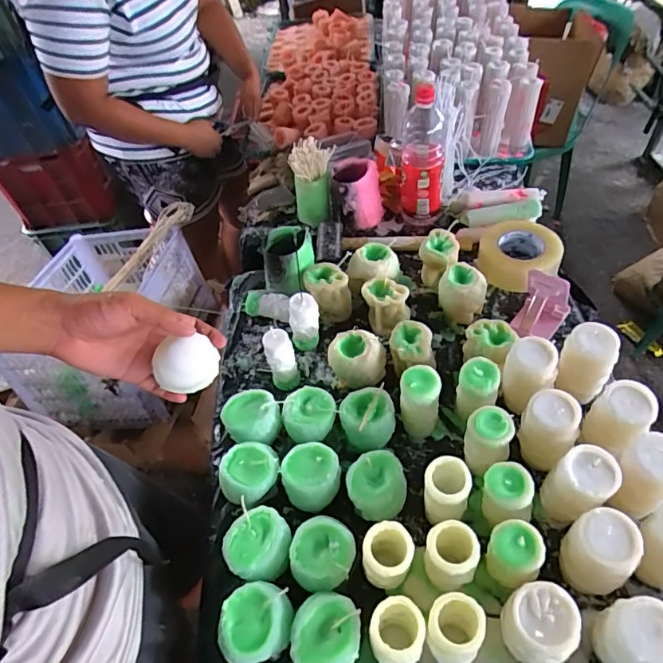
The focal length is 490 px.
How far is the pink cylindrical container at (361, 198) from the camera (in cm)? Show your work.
Endpoints: (352, 157), (365, 230)
Physical size: about 14.4 cm
Size in the image = sqrt((365 - 352)^2 + (230 - 157)^2) = 74 px
Distance from the camera = focal length * physical size / size in the image = 490 * 14.4 / 74 = 95.4 cm
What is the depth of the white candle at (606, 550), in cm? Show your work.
Endpoints: (601, 506), (601, 595)
Physical size: about 9.3 cm
Size in the image = 595 - 506 = 89 px
Distance from the camera = focal length * physical size / size in the image = 490 * 9.3 / 89 = 51.2 cm
